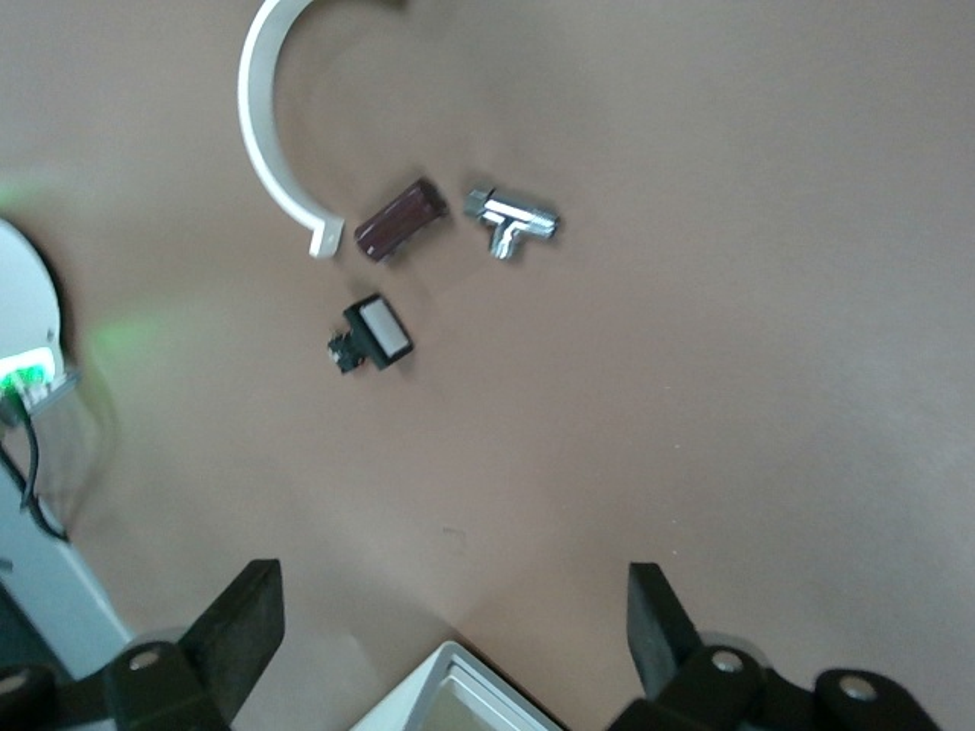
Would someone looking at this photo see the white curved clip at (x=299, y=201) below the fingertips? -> No.
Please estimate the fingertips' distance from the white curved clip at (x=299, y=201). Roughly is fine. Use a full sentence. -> The straight-line distance between the gripper tips and the white curved clip at (x=299, y=201) is 0.34 meters.
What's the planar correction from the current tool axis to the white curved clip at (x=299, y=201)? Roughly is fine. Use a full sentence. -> The alignment correction needed for the white curved clip at (x=299, y=201) in the gripper's own frame is 0.13 meters to the left and 0.16 meters up.
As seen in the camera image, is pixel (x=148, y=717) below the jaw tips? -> Yes.
